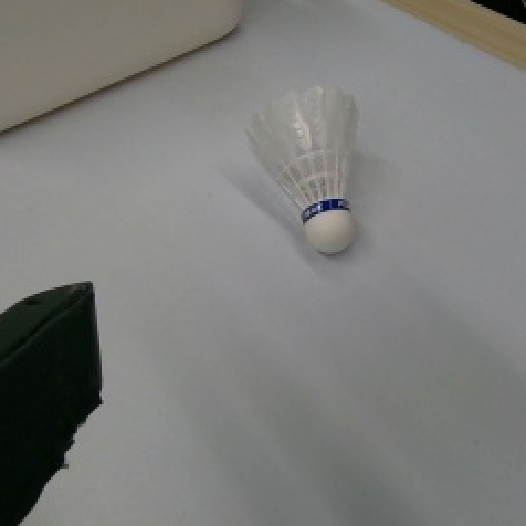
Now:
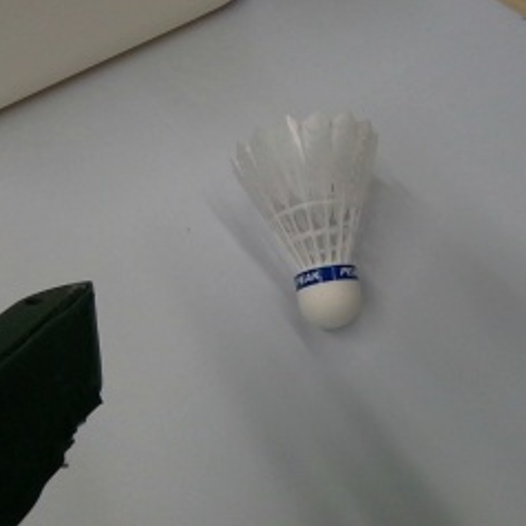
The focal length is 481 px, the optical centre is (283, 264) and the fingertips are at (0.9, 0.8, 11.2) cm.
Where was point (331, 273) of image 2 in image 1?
[329, 204]
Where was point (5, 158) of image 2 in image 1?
[49, 150]
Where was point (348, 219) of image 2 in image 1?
[340, 167]
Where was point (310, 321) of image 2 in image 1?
[315, 247]
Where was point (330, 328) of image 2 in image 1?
[331, 253]
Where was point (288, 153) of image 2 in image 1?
[293, 116]
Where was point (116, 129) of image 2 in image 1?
[143, 125]
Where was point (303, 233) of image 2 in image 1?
[307, 177]
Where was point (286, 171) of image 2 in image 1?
[292, 129]
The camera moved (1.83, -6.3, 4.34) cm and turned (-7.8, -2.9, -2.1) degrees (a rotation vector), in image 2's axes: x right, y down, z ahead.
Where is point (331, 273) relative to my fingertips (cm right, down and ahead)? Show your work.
Match in image 1: (329, 204)
Lens distortion: small
Without the rotation = (329, 204) rotated by (7.8, 2.9, 2.1) degrees = (359, 138)
Shift in y = 138 − 273 = -135 px
Pixels from centre = 138 − 264 = -126 px
Depth = (focal length × move down − pixels from centre × move ahead) ÷ shift = (481 × (-6.3) − (-126) × 4.34) ÷ (-135) = (-3030.3 − (-546.84)) ÷ (-135) = -2483.46 ÷ (-135) = 18.4 cm
Right of the camera = (x − centre x) × depth ÷ focal length = (331 − 283) × 18.4 ÷ 481 = 1.8 cm
Down from the camera = (y − centre y) × depth ÷ focal length = (273 − 264) × 18.4 ÷ 481 = 0.3 cm
From the fingertips = (right, down, depth) − fingertips = (1.8, 0.3, 18.4) − (0.9, 0.8, 11.2) = (0.9, -0.5, 7.2) cm
Between the fingers? no
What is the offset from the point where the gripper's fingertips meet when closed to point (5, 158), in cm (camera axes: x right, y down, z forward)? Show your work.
Match in image 1: (49, 150)
Lens distortion: small
Without the rotation = (49, 150) rotated by (7.8, 2.9, 2.1) degrees = (75, 73)
Shift in y = 73 − 158 = -85 px
Pixels from centre = 73 − 264 = -191 px
Depth = (focal length × move down − pixels from centre × move ahead) ÷ shift = (481 × (-6.3) − (-191) × 4.34) ÷ (-85) = (-3030.3 − (-828.94)) ÷ (-85) = -2201.36 ÷ (-85) = 25.9 cm
Right of the camera ≈ -15.1 cm
Down from the camera ≈ -5.8 cm
From the fingertips = (right, down, depth) − fingertips = (-15.1, -5.8, 25.9) − (0.9, 0.8, 11.2) = (-16.0, -6.6, 14.7) cm
Between the fingers? no
